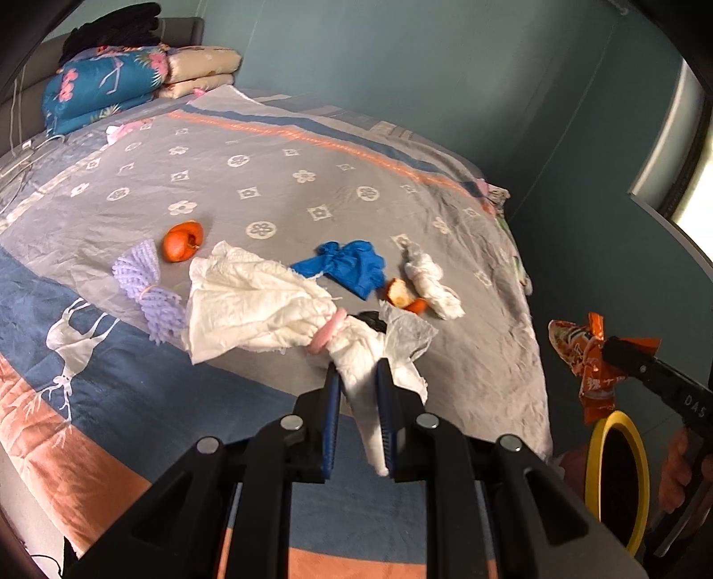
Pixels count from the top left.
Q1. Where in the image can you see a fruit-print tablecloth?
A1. I don't see the fruit-print tablecloth anywhere in the frame.

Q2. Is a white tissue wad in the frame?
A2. yes

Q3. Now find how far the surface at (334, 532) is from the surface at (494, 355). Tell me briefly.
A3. I'd say 11.9 inches.

